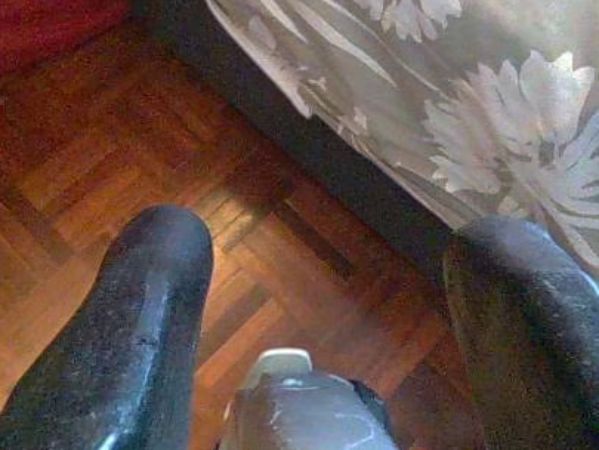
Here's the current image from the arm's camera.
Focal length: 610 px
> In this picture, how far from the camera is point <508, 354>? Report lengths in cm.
8.2
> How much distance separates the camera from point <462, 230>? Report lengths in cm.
10.5
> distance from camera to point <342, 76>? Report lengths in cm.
49.6
